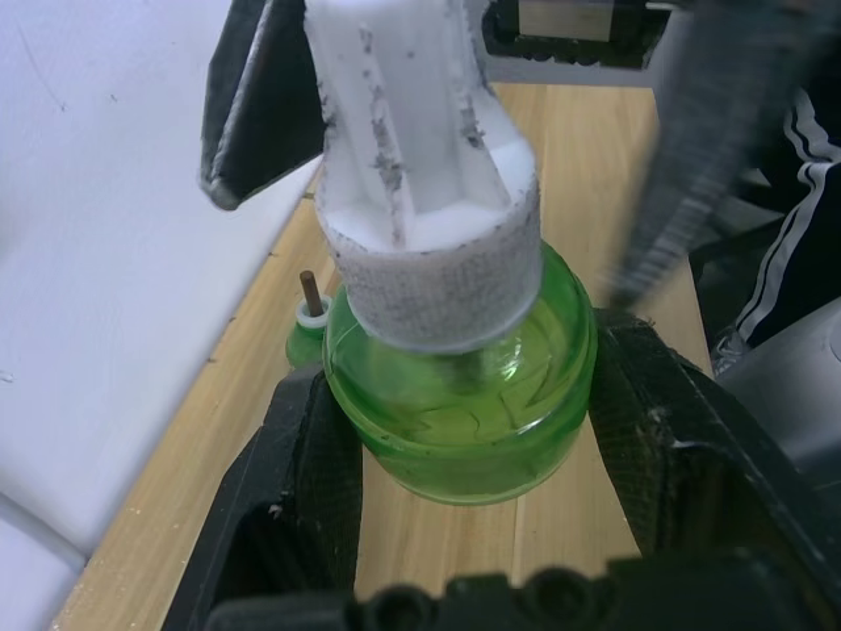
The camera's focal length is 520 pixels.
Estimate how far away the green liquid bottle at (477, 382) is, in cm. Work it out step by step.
True span ~ 3.8 cm
Opposite edges: (345, 411), (594, 357)
Span in the image = sqrt((594 - 345)**2 + (411 - 357)**2) = 255 px
Distance = focal length * true span / span in the image = 520 * 3.8 / 255 = 7.7 cm
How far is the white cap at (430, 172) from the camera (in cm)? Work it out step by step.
True span ~ 2.5 cm
Opposite edges: (320, 180), (534, 166)
Span in the image = sqrt((534 - 320)**2 + (180 - 166)**2) = 214 px
Distance = focal length * true span / span in the image = 520 * 2.5 / 214 = 6.1 cm
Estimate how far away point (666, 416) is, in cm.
6.5
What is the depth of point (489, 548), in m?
0.254
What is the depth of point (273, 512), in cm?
6.2
